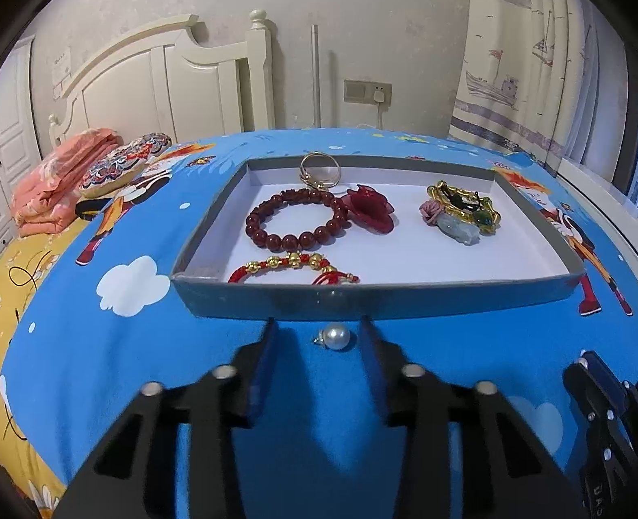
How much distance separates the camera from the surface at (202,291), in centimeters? 11.8 cm
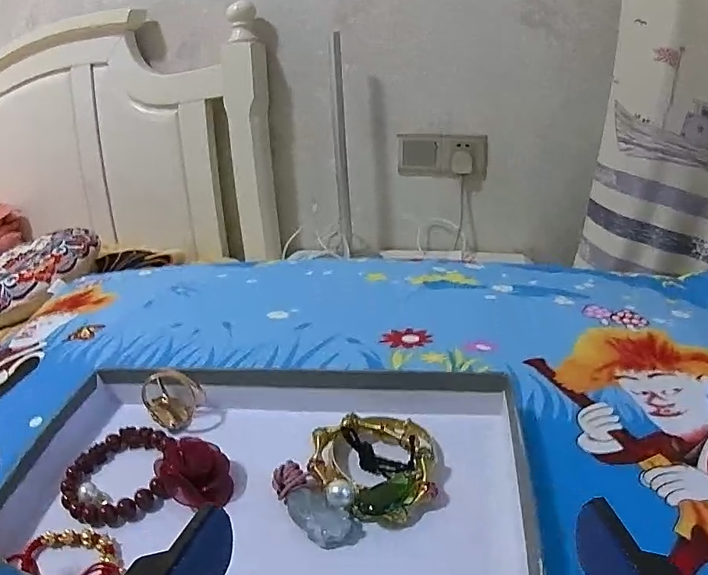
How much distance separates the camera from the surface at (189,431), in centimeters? 29.0 cm
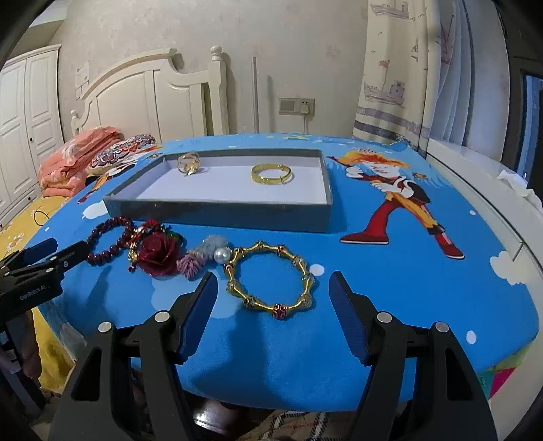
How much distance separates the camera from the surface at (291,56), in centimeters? 74.9 cm
